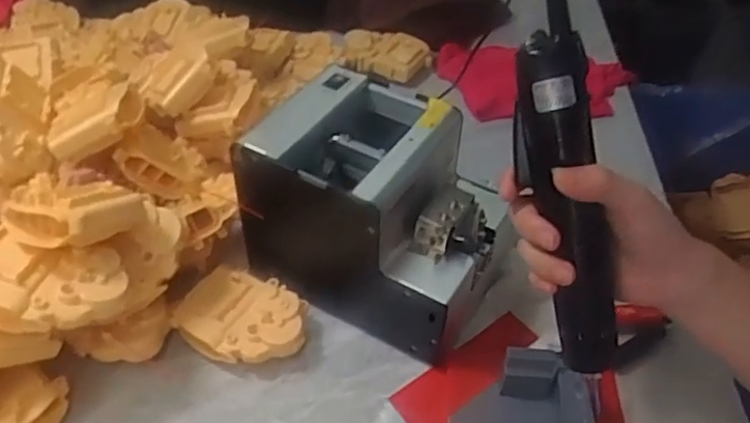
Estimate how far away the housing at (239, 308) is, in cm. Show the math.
Edge pixels: (173, 313), (306, 313)
True span ≈ 10.4 cm
Apparent span = 306 - 173 = 133 px
Focal length ≈ 640 px
Distance from the camera = focal length · true span / apparent span = 640 · 10.4 / 133 = 50.0 cm
